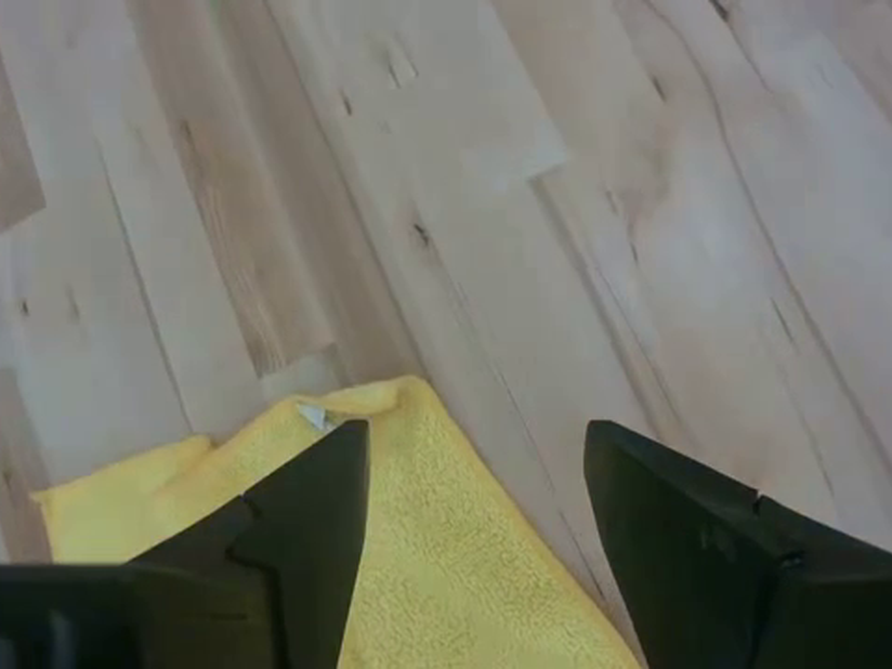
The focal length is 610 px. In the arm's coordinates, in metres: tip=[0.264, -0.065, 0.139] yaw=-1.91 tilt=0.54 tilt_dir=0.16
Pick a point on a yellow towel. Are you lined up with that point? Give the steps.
Yellow towel: at (469, 601)
Going straight down, the gripper lands at: (545, 421)
Gap right in the image ≈ -0.033 m
Gap up in the image ≈ -0.075 m
Image right, in the arm's axes = (cos(yaw), sin(yaw)) = (cos(-1.91), sin(-1.91)) = (-0.333, -0.943)
Image up, in the arm's axes = (-sin(yaw), cos(yaw)) = (0.943, -0.333)
Move = gap right · image right + gap up · image up = -0.033 · (-0.333, -0.943) + (-0.075) · (0.943, -0.333) = (-0.060, 0.056) m
New position = tip + move = (0.264, -0.065) + (-0.060, 0.056) = (0.204, -0.009) m
Length of the move = √((-0.060)² + 0.056²) = 0.082 m
Lined up (within 0.02 m)? 0.082 ≥ 0.02, so no
